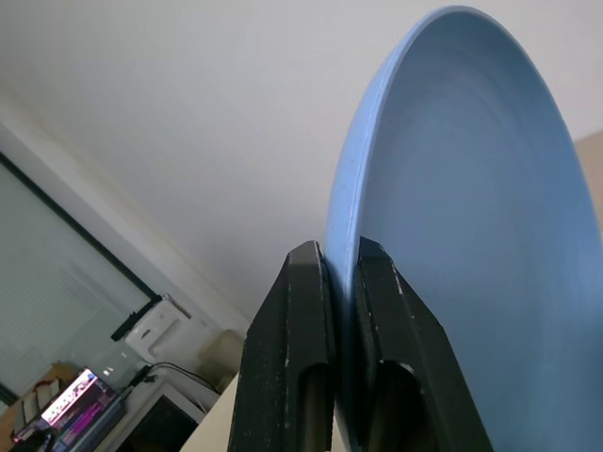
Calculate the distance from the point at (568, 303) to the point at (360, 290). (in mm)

Somewhere around 181mm.

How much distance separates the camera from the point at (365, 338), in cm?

Maybe 6.5cm.

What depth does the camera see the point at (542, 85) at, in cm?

The camera is 16.9cm from the point at (542, 85).

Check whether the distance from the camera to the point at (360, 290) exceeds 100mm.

No.

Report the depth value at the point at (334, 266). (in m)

About 0.077m from the camera.

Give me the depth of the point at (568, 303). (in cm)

Looks like 19.3cm.

